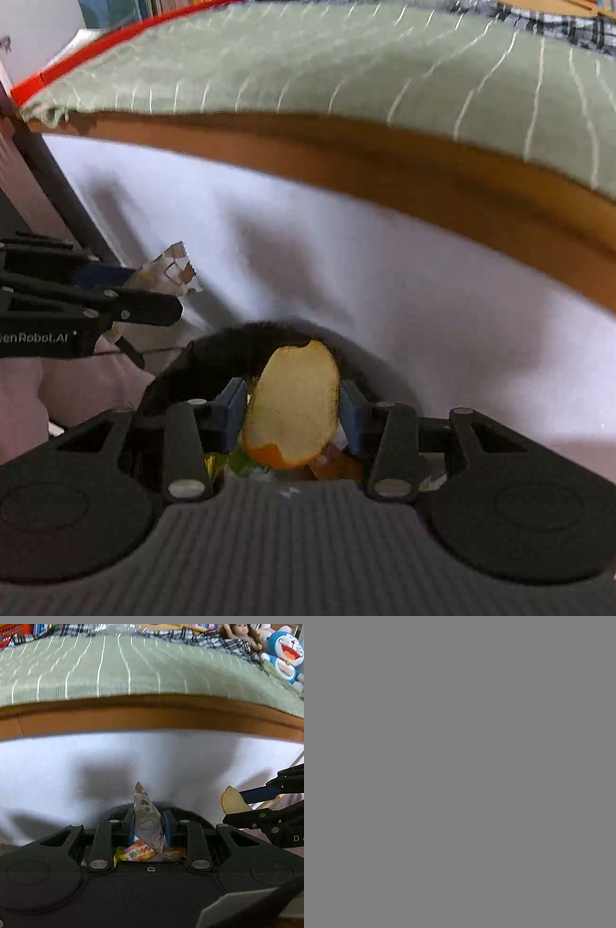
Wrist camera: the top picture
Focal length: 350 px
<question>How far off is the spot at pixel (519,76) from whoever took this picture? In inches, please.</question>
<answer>The distance between the lens and the spot at pixel (519,76) is 5.8 inches.</answer>
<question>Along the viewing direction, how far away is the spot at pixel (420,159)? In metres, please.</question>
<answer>Looking through the camera, the spot at pixel (420,159) is about 0.134 metres away.</answer>
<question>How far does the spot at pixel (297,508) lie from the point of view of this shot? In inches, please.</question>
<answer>The z-distance from the camera to the spot at pixel (297,508) is 2.0 inches.</answer>
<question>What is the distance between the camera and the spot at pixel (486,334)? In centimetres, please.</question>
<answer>In this image, the depth of the spot at pixel (486,334) is roughly 24.1 centimetres.</answer>
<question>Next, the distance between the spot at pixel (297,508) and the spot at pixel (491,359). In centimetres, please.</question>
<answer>A string stretched from the spot at pixel (297,508) to the spot at pixel (491,359) would measure 25.3 centimetres.</answer>
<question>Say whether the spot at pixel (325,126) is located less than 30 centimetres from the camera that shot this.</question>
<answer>yep</answer>
